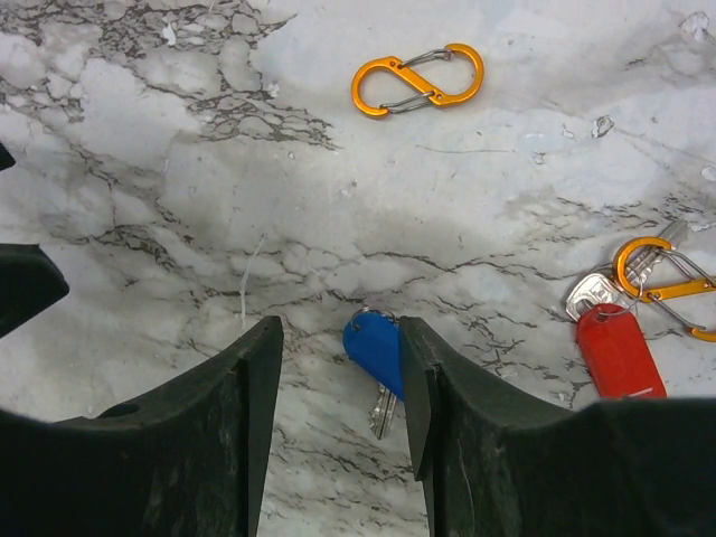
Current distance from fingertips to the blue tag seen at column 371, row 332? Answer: 3.2 centimeters
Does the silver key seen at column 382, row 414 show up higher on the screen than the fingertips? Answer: no
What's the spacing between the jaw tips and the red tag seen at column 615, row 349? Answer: 10.4 centimeters
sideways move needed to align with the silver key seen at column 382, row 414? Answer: 1.6 centimeters to the right
